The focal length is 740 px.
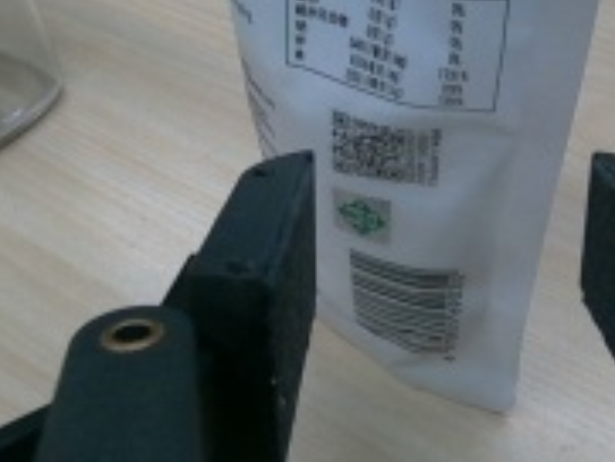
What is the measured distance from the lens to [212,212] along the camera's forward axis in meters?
0.23

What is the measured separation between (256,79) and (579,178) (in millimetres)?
132

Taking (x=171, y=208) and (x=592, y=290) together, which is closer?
(x=592, y=290)

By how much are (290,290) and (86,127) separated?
200 mm

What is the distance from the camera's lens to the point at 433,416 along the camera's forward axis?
185 mm

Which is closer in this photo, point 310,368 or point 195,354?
point 195,354

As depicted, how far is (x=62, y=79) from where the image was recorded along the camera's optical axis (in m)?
0.28

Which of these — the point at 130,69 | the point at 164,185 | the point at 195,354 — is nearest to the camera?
the point at 195,354

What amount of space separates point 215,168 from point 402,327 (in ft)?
0.33

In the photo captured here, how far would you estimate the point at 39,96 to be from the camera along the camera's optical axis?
0.26 metres

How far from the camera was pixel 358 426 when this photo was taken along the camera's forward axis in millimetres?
185

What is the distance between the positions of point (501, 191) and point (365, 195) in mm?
27

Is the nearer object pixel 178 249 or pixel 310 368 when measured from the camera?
pixel 310 368

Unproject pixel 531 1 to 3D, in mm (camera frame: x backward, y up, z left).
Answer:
(-106, 34, -34)

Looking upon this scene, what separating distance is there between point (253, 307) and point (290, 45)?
0.239ft

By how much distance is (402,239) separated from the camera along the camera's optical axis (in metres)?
0.15

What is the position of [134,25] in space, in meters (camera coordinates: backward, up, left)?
(-0.303, 0.084, 0.070)

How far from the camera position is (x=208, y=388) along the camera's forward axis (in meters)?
0.08

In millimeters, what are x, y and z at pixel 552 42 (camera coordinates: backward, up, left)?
(-110, 29, -38)

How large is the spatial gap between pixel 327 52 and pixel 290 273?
2.40 inches

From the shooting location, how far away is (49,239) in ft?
0.76

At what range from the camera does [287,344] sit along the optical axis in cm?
8.2

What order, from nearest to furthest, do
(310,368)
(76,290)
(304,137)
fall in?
(304,137) < (310,368) < (76,290)
